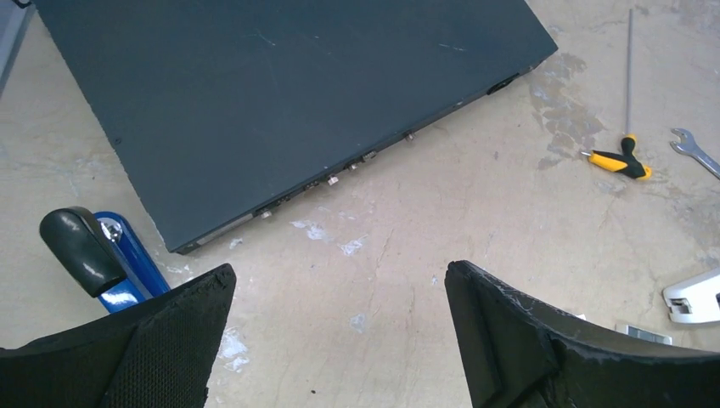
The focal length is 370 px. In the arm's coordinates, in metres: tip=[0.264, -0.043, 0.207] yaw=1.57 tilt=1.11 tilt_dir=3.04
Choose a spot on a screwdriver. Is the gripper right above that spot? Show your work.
Screwdriver: at (618, 163)
Going straight down, the gripper lands at: (314, 291)
Gap right in the image ≈ 0.342 m
Gap up in the image ≈ 0.145 m
Image right, in the arm's axes = (cos(yaw), sin(yaw)) = (cos(1.57), sin(1.57)) = (0.001, 1.000)
Image up, in the arm's axes = (-sin(yaw), cos(yaw)) = (-1.000, 0.001)
Move = gap right * image right + gap up * image up = 0.342 * (0.001, 1.000) + 0.145 * (-1.000, 0.001) = (-0.145, 0.342) m
Target = tip + move = (0.264, -0.043) + (-0.145, 0.342) = (0.119, 0.299) m
Distance to move = sqrt((-0.145)^2 + 0.342^2) = 0.371 m
Lined up (within 0.02 m)? 0.371 >= 0.02, so no
